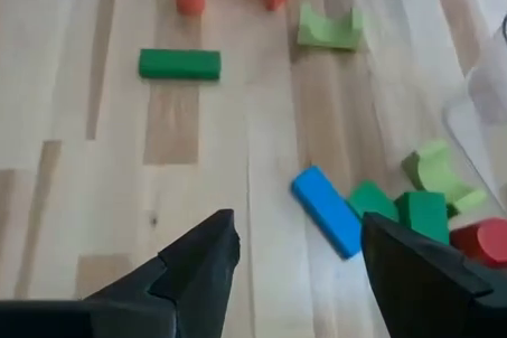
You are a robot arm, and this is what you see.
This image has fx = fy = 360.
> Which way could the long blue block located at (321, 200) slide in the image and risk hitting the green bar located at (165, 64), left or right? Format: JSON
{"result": "left"}
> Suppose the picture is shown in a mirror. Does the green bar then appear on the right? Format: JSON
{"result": "yes"}
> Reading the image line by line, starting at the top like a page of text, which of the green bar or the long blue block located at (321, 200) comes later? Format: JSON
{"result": "the long blue block"}
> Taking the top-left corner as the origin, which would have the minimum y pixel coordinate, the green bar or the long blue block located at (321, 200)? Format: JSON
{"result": "the green bar"}
